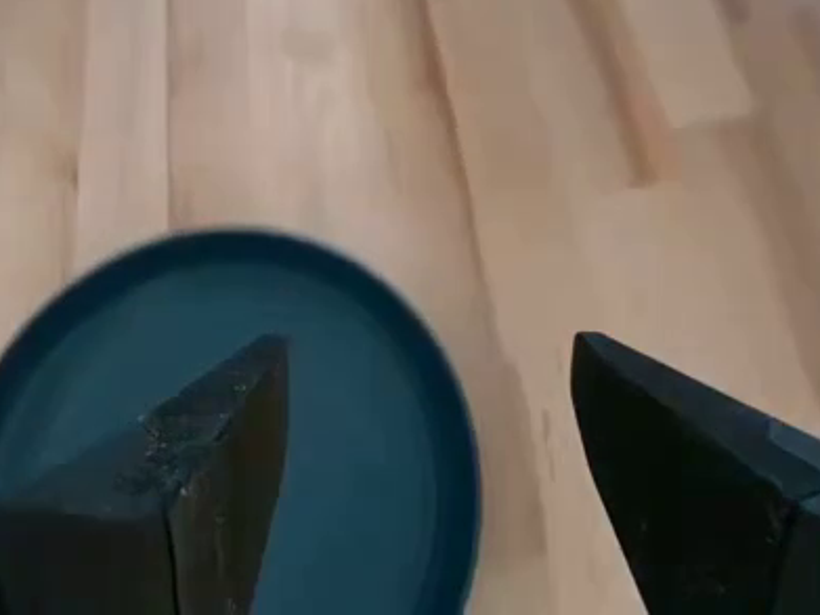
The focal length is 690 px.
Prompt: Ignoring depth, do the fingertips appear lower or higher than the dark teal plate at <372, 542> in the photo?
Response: In the photo, the fingertips appear higher than the dark teal plate at <372, 542>.

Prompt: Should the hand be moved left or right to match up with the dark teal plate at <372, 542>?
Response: That's left.

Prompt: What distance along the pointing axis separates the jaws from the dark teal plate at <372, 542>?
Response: It's 9.5cm.

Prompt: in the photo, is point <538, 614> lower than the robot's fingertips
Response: Yes.

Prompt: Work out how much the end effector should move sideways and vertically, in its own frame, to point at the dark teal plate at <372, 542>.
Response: You'd move 1.1cm to the left and 13.0cm down.

